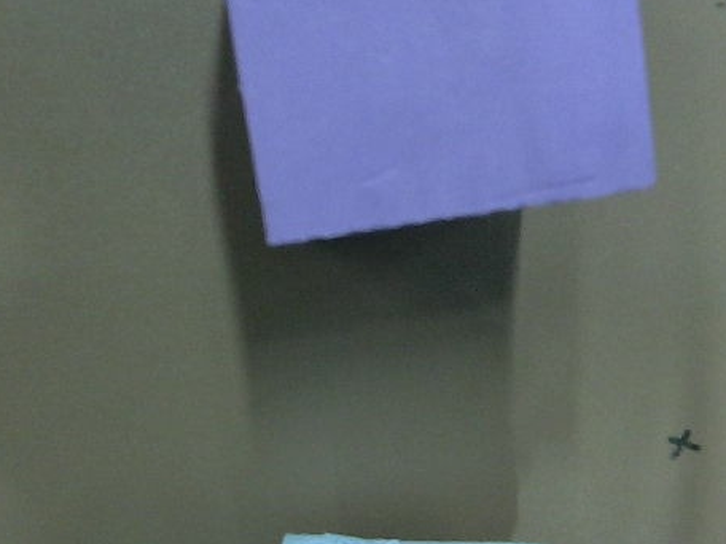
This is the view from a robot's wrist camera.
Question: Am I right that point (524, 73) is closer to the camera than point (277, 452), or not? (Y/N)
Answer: Y

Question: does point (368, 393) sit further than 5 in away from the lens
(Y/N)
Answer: Y

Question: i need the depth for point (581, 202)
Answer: 6.9 in

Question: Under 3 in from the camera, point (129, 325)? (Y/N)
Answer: N

